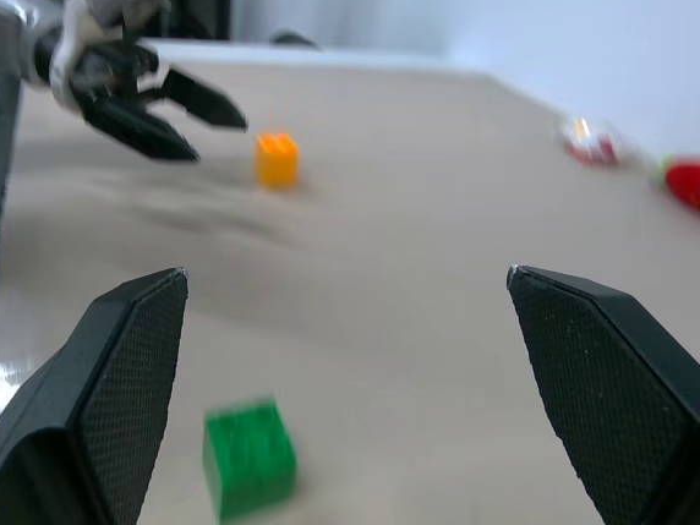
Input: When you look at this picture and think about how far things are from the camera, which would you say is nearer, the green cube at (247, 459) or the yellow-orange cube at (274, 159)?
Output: green cube
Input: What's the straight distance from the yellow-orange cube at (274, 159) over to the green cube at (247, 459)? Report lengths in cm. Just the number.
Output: 27.0
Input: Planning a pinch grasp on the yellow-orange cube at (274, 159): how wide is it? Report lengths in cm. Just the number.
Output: 3.9
